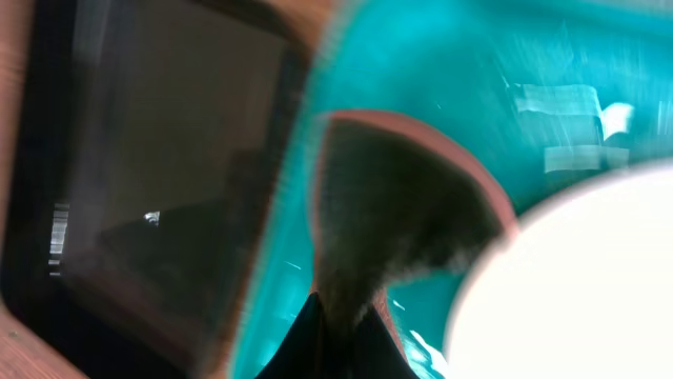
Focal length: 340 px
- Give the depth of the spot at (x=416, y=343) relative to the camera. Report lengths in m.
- Around 0.190 m.
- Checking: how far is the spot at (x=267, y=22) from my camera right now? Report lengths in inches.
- 7.5 in.
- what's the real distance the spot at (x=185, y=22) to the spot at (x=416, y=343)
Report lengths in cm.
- Approximately 23.5 cm.
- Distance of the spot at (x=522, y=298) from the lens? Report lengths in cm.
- It's 16.7 cm away.
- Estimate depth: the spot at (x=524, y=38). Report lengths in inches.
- Close to 5.9 in.
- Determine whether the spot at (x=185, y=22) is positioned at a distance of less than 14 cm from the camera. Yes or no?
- No.
